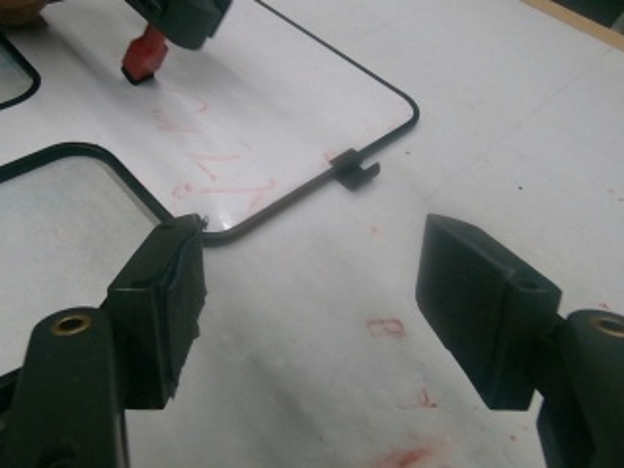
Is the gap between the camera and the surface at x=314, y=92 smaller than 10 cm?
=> No.
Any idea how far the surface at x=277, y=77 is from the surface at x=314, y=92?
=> 23 mm.
